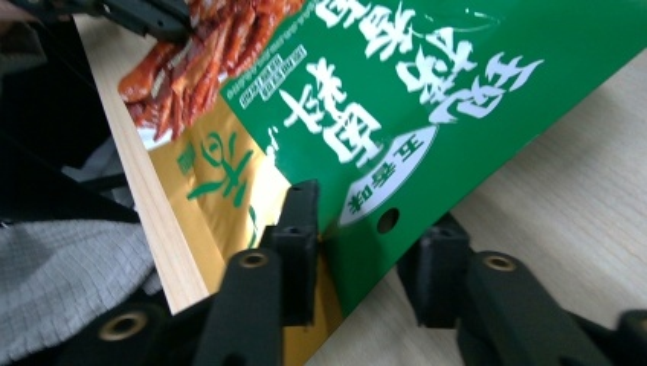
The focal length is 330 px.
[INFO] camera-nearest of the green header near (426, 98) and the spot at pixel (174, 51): the green header near (426, 98)
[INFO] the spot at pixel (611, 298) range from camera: 83 mm
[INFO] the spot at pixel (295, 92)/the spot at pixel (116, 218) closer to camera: the spot at pixel (295, 92)
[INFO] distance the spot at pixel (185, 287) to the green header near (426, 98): 131 mm
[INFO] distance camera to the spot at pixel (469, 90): 84 mm
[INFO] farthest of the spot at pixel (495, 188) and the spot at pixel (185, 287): the spot at pixel (185, 287)
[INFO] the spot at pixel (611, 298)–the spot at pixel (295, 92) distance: 119 mm
